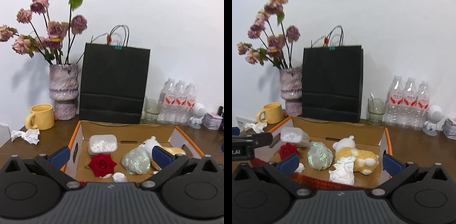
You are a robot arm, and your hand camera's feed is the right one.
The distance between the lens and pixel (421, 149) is 393 mm.
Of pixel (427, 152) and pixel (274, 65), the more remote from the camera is pixel (274, 65).
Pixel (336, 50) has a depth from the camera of 463 mm.
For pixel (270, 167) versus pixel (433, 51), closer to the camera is pixel (270, 167).
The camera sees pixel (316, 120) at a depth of 424 mm.
